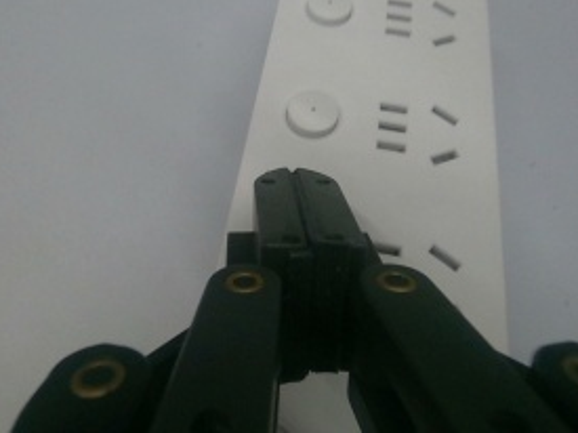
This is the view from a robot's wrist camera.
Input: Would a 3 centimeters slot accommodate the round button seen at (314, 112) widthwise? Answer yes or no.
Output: Yes
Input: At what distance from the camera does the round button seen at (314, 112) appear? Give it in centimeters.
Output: Roughly 12.4 centimeters from the viewpoint.
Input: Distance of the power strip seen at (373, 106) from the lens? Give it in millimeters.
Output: 126 millimeters, roughly.
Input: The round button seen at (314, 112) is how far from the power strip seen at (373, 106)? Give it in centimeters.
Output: approx 1.7 centimeters
